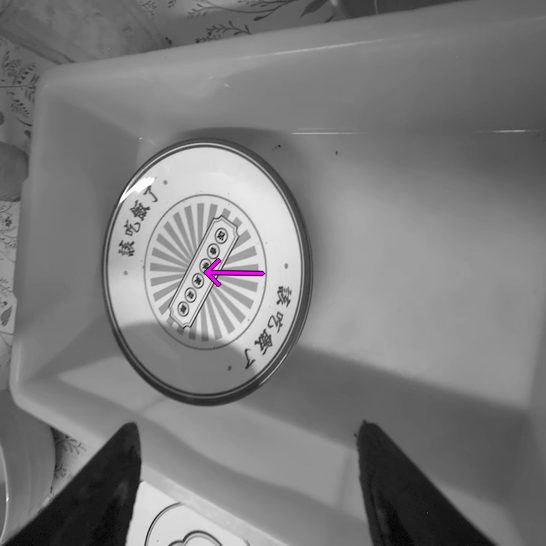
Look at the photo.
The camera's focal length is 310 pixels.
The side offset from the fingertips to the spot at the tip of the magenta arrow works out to 0.04 meters to the left.
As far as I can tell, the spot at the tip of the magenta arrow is 0.26 meters from the camera.
